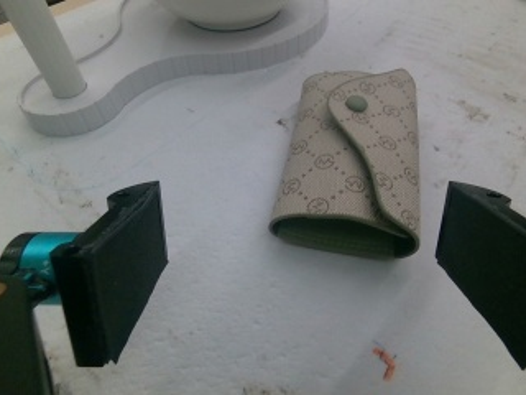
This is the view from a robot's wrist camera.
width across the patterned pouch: 5.9cm
